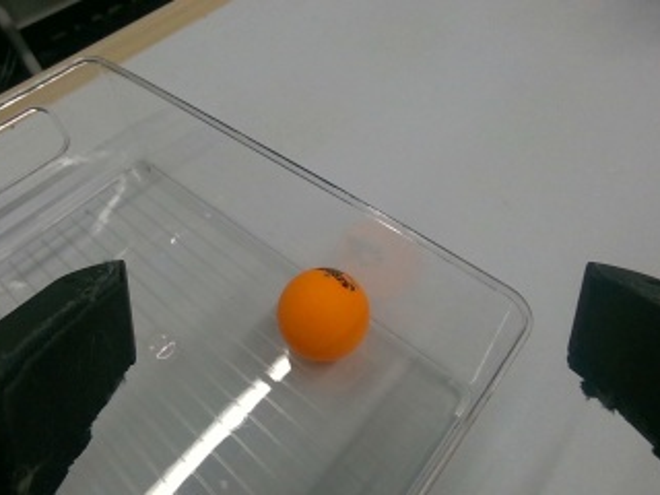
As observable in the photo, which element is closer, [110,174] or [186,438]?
[186,438]

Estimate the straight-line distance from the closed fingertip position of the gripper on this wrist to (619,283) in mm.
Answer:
57

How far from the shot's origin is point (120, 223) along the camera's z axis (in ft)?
0.886

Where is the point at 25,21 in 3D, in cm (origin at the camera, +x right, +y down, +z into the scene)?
(-97.9, -72.7, 139.0)

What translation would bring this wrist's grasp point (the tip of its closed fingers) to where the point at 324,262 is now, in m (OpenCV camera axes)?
(-0.008, 0.001, 0.133)

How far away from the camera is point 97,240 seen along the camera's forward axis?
0.263 m

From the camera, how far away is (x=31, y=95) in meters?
0.230

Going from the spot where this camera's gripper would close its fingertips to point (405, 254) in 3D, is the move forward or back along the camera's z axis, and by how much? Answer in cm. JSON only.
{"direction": "forward", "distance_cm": 5.8}

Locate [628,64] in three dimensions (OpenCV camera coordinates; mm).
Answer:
(220, -135, 338)

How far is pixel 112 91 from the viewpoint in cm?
25.4

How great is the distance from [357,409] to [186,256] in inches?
5.00

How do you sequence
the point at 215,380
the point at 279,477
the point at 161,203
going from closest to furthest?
the point at 279,477 < the point at 215,380 < the point at 161,203

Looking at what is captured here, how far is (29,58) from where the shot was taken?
1.398m

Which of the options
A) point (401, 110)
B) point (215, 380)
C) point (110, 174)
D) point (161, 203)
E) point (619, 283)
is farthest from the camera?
point (401, 110)

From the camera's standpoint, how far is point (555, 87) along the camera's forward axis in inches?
12.86

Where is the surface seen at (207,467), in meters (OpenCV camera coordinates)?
(-0.052, 0.093, 0.187)

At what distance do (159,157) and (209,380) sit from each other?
16.9 cm

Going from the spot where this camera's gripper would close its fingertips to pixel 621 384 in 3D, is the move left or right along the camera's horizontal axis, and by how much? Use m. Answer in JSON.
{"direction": "right", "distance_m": 0.047}

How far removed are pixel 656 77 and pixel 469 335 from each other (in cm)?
25.9

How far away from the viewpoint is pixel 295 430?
19.4cm

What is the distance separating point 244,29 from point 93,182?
0.677 feet

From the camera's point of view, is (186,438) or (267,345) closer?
(186,438)

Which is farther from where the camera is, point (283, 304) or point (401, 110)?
point (401, 110)

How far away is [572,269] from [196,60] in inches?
12.86

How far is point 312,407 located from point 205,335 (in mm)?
65

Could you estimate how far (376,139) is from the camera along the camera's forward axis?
30.5 centimetres

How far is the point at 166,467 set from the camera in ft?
0.615
